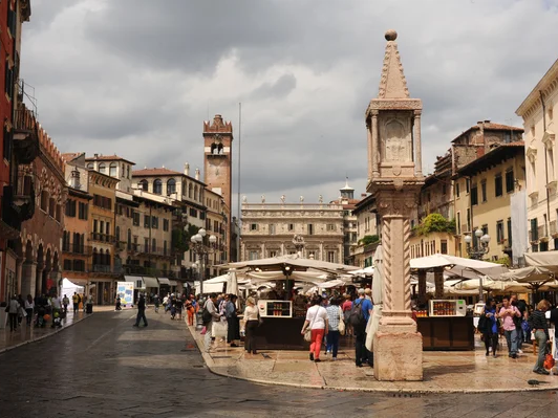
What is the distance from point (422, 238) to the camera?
6038 centimetres

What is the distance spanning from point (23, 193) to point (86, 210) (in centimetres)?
3376

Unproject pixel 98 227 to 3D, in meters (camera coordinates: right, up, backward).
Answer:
(-19.15, -2.00, -72.42)

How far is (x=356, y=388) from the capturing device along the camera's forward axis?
12.0 meters

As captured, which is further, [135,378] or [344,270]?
[344,270]

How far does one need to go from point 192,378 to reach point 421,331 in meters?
8.34

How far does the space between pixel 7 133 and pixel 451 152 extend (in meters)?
36.3

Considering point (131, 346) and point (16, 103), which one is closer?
point (131, 346)

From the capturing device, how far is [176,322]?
40.7 metres

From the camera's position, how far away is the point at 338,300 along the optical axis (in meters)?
20.0

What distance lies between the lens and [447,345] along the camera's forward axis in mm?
19615

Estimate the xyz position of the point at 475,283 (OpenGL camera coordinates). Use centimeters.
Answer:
(800, -303, -2797)

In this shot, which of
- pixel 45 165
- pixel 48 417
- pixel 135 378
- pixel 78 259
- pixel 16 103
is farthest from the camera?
pixel 78 259

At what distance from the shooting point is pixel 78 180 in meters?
68.0

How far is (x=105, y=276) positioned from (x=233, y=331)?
178 ft

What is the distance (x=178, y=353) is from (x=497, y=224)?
106 feet

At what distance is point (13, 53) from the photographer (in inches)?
1203

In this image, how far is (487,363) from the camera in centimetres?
1635

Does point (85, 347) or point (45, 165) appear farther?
point (45, 165)

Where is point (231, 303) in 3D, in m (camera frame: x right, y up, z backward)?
(-1.53, -3.03, -21.97)

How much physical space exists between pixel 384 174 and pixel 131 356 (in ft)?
29.0

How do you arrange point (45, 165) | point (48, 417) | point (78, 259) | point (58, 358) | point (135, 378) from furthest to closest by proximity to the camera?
1. point (78, 259)
2. point (45, 165)
3. point (58, 358)
4. point (135, 378)
5. point (48, 417)

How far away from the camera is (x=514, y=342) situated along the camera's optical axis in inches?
692
